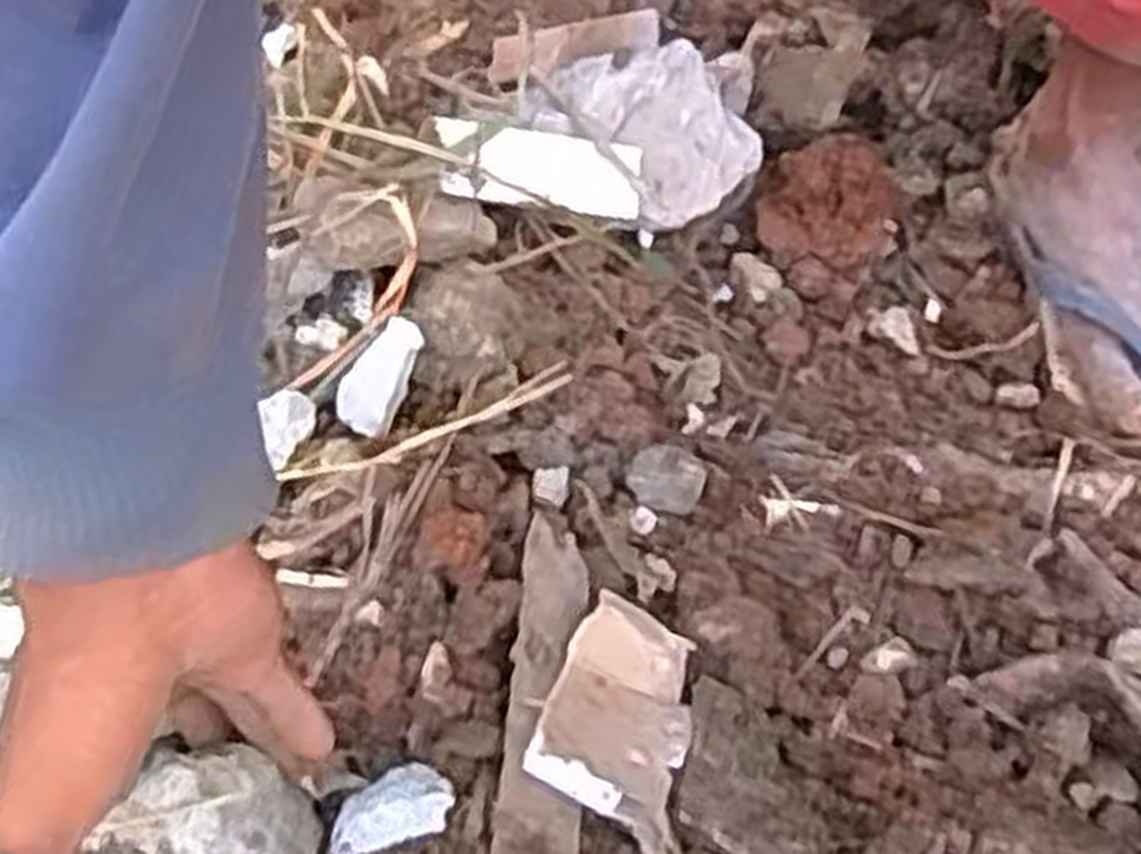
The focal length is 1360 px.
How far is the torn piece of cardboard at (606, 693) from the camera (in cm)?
47.2
